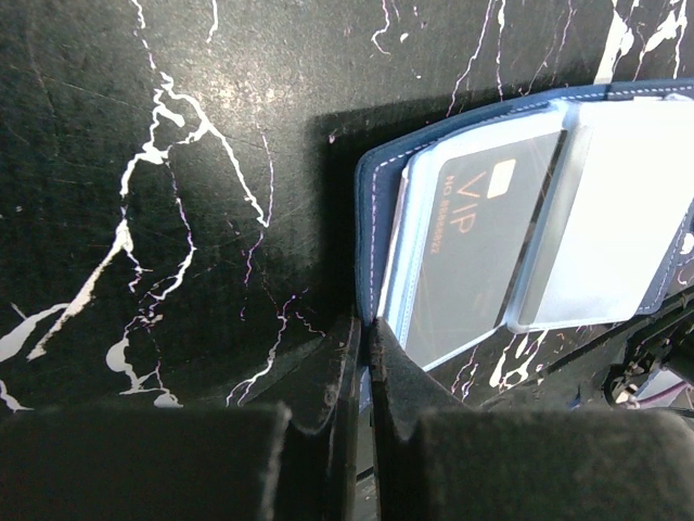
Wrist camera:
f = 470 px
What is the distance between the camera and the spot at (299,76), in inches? Somewhere near 4.0 in.
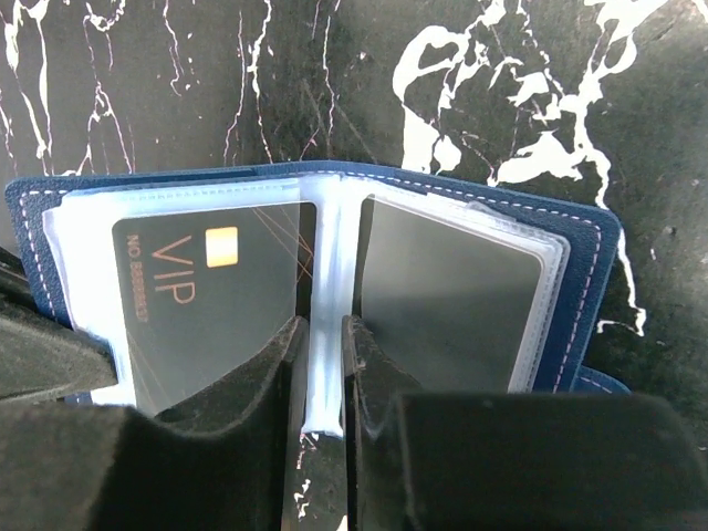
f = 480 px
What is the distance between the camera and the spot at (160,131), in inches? Somewhere near 7.3 in.
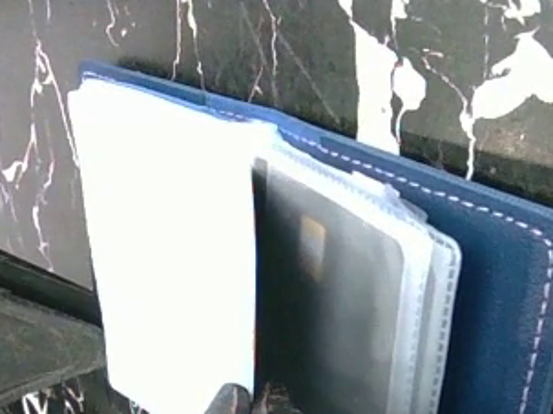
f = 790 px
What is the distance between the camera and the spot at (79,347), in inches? Somewhere near 9.2 in.
